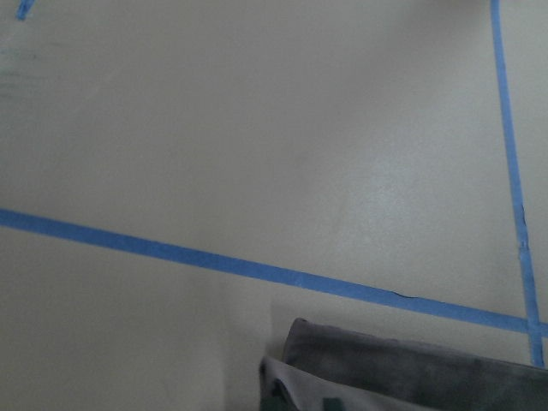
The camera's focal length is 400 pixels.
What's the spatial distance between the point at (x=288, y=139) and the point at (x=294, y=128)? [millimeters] 12 millimeters.
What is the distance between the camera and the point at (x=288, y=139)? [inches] 11.6 inches.
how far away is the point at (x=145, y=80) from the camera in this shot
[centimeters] 29.0 centimeters.
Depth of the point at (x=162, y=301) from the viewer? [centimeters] 23.2 centimeters.
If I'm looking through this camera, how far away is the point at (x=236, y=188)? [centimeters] 27.0 centimeters.
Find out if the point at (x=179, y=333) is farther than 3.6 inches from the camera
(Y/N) Y.
